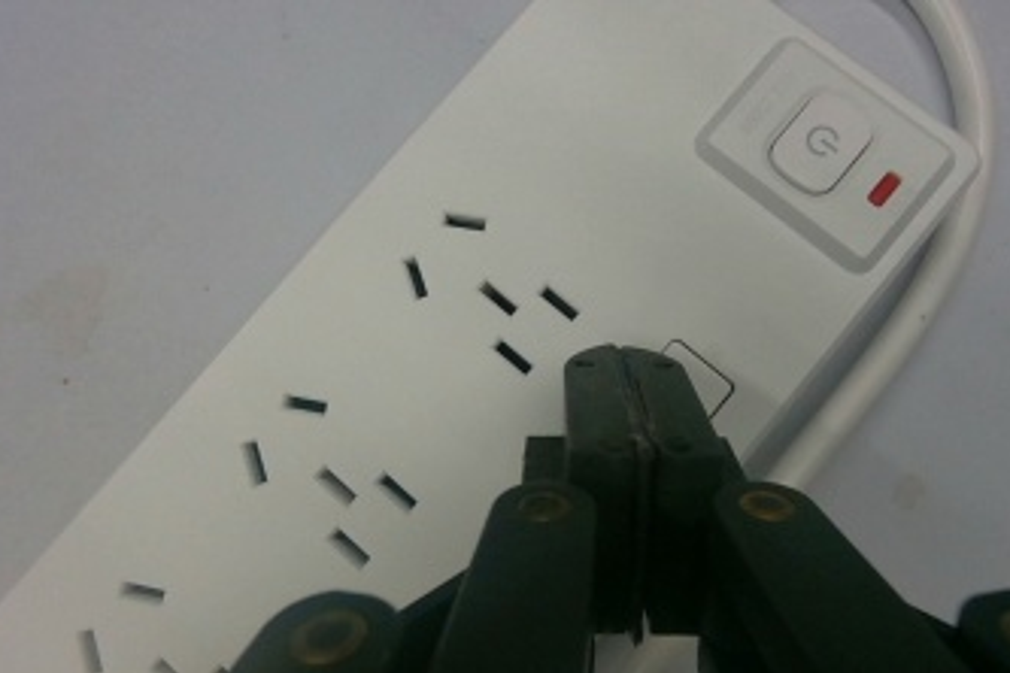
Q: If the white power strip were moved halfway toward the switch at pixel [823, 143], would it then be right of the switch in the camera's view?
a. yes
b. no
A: b
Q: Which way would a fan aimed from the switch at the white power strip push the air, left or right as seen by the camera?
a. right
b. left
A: b
